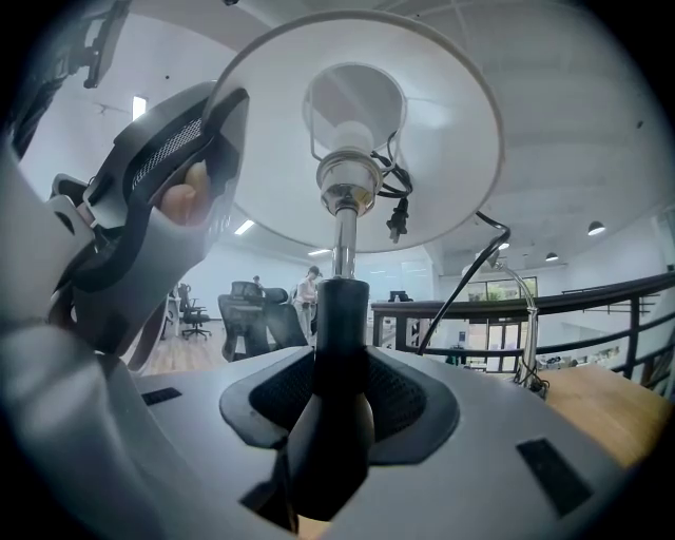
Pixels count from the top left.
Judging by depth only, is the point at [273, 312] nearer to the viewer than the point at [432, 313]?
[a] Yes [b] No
[b]
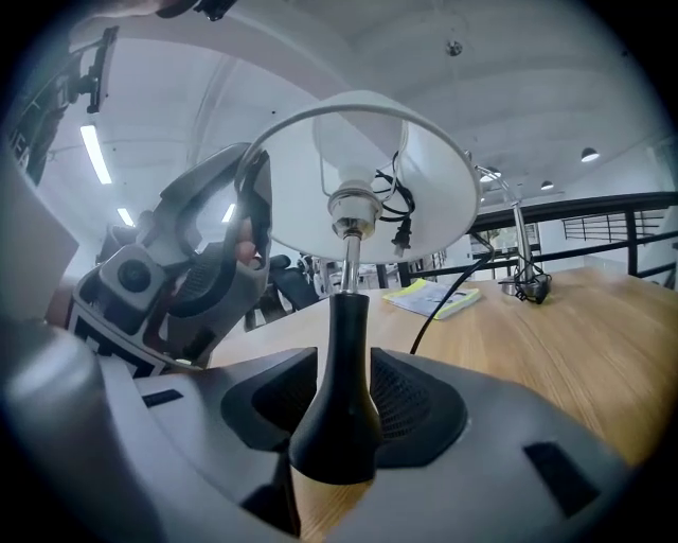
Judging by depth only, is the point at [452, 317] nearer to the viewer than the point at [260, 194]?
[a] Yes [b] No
[b]
